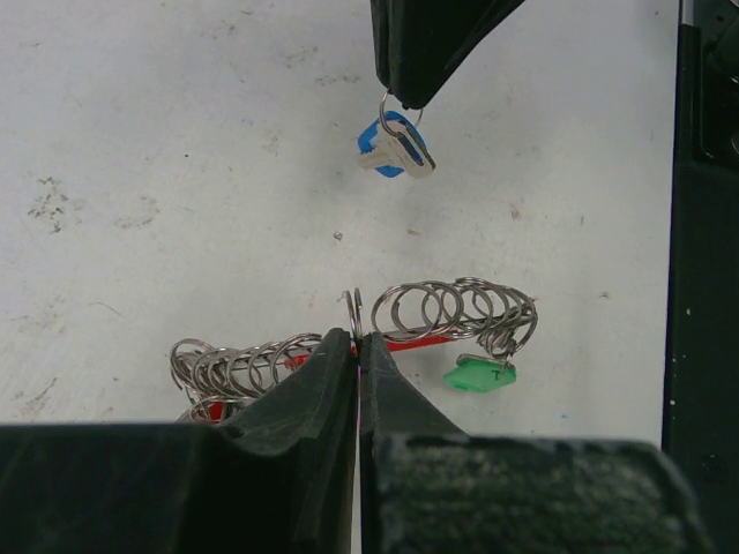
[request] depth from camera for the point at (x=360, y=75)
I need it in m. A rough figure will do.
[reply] Close to 0.34 m.
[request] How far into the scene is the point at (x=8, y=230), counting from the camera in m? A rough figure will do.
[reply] The point at (x=8, y=230) sits about 0.27 m away.
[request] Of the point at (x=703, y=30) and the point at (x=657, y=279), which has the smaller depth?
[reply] That's the point at (x=657, y=279).
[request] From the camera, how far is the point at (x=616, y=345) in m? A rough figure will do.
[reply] It's 0.27 m away.
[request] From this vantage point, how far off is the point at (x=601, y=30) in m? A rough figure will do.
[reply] 0.39 m from the camera.
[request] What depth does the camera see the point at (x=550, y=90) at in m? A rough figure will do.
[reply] Estimated at 0.35 m.
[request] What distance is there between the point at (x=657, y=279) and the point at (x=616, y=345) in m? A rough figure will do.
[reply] Approximately 0.05 m.
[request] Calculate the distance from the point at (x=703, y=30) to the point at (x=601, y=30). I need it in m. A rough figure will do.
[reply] Close to 0.08 m.
